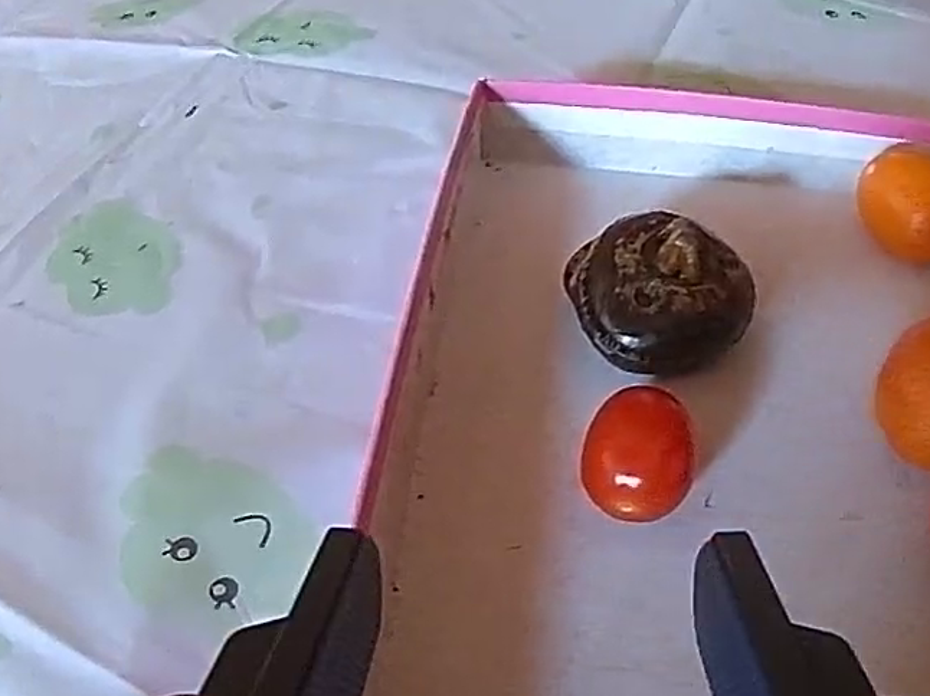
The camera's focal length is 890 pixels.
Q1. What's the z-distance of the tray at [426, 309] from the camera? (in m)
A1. 0.221 metres

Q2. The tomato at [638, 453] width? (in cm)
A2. 2.5 centimetres

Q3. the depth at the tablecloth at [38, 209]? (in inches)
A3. 11.4 inches

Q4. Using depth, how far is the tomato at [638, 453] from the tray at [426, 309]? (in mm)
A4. 68 millimetres

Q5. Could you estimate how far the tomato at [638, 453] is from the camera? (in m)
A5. 0.184 metres

